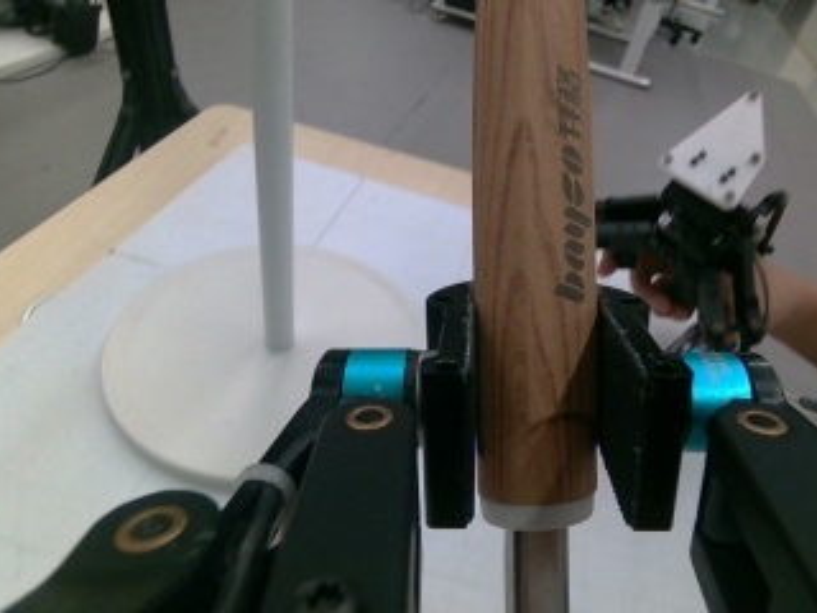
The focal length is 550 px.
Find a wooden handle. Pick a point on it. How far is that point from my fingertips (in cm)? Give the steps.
Where the fingertips would meet: pixel (530, 338), depth ≈ 11.2 cm
Wooden handle: pixel (534, 233), depth ≈ 9.3 cm
Forward = object depth - fingertip depth = 9.3 - 11.2 = -1.9 cm
Right of the fingertips ≈ -0.1 cm
Down from the fingertips ≈ -1.9 cm
Straight-line distance = sqrt(forward^2 + right^2 + down^2) = sqrt((-1.9)^2 + (-0.1)^2 + (-1.9)^2) = 2.7 cm
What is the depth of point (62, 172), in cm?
142.7
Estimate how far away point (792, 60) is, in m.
4.10
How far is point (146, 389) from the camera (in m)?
0.33
